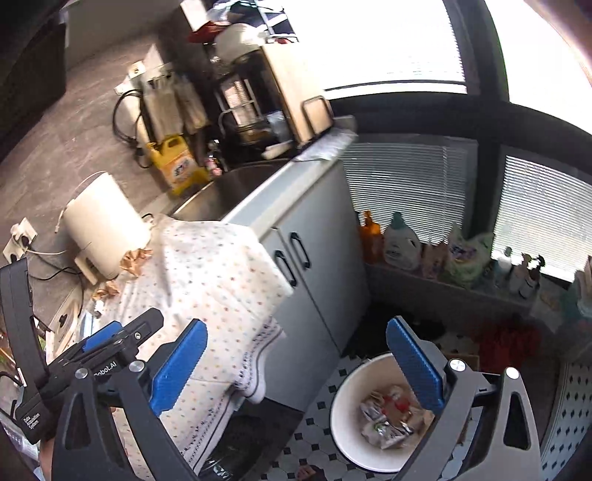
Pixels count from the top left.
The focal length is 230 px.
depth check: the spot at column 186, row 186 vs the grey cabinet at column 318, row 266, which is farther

the spot at column 186, row 186

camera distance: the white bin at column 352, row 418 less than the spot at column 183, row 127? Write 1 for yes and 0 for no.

1

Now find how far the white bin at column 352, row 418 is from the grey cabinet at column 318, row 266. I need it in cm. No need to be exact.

42 centimeters

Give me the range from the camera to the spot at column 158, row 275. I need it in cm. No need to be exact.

41 centimeters

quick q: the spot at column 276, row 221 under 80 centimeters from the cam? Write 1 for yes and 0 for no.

1

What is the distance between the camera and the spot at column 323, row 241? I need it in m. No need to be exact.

0.64 meters

